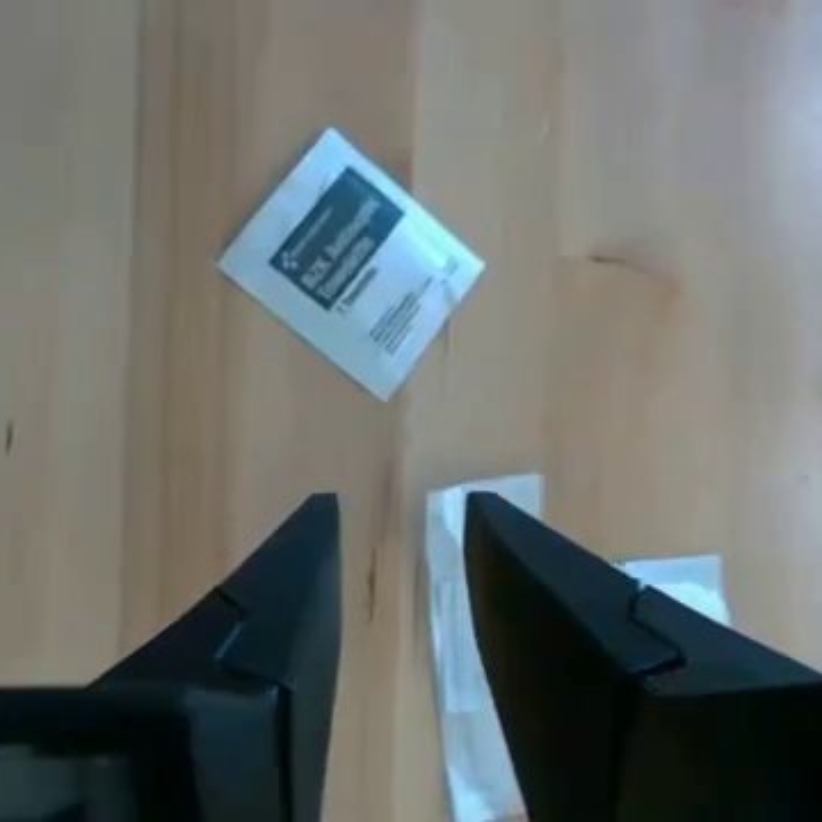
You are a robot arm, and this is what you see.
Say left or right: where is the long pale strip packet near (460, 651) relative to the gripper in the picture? right
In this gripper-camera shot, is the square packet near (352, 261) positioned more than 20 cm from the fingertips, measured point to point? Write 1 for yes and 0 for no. 0
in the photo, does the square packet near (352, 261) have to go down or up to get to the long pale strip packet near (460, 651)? down
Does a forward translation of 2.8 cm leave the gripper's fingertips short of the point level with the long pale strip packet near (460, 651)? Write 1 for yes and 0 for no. 1
